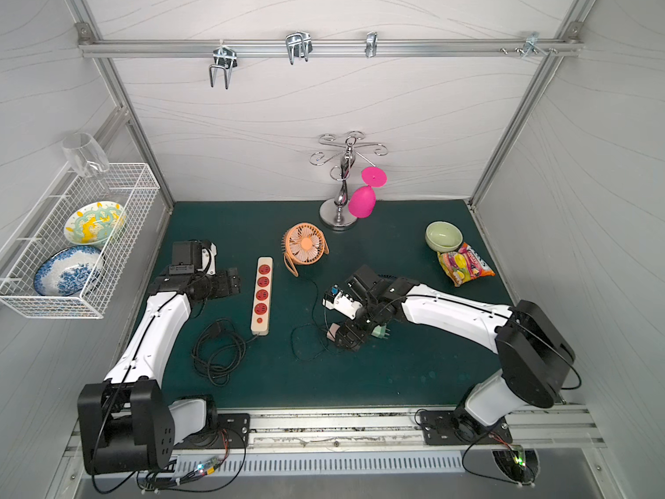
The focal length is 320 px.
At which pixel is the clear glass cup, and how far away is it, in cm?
(80, 147), 64.8 cm
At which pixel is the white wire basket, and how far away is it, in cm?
(76, 253), 64.3 cm
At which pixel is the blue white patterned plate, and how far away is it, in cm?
(65, 271), 63.9 cm
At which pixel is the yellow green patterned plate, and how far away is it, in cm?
(96, 222), 72.3 cm
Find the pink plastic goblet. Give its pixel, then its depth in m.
(362, 204), 1.017 m
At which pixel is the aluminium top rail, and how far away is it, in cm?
(87, 48), 78.7 cm
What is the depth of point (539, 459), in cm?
71.7
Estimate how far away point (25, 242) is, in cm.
61.1
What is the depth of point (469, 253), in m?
1.016
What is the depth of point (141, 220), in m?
0.744
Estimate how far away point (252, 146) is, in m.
1.084
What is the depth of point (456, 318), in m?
0.527
